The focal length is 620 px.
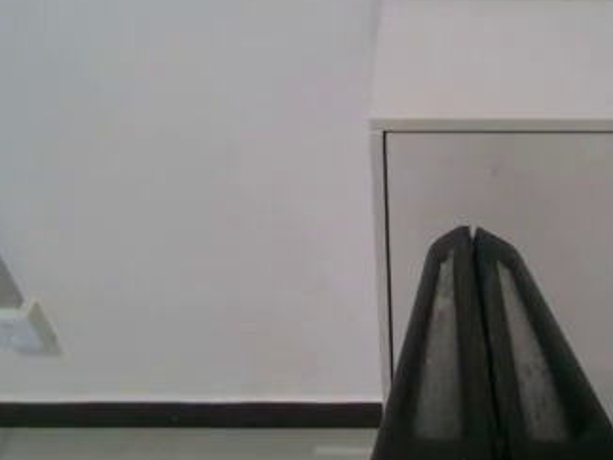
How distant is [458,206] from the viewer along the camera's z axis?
47.9cm

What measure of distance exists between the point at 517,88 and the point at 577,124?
6.0 centimetres

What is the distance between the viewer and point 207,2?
70.5cm

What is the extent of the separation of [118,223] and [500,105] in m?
0.601

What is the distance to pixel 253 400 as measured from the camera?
110.2 centimetres

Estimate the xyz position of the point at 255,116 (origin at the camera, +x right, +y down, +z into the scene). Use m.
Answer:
(-0.057, -0.132, 0.775)

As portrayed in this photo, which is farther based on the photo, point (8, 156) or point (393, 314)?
point (8, 156)

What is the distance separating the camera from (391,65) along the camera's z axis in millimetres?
513

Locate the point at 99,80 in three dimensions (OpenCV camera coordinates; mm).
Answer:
(-229, -167, 777)

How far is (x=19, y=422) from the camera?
1.190 m

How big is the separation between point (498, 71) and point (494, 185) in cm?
9.7

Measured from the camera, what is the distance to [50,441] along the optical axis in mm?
1177

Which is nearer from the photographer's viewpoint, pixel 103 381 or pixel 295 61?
pixel 295 61

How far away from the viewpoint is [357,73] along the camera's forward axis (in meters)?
0.721

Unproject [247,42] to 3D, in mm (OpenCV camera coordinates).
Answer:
(-60, -204, 726)

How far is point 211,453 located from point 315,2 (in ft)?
2.553

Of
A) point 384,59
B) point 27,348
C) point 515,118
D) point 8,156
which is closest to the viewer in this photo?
point 515,118

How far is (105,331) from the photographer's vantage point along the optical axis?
1.035 m

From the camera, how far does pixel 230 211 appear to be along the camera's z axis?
0.861 m

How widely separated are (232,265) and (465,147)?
52.9 centimetres

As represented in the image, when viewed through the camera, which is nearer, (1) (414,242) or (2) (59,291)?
(1) (414,242)

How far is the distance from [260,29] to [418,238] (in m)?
0.340

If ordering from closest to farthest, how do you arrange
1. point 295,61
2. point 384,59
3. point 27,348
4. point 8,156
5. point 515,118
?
1. point 515,118
2. point 384,59
3. point 295,61
4. point 8,156
5. point 27,348
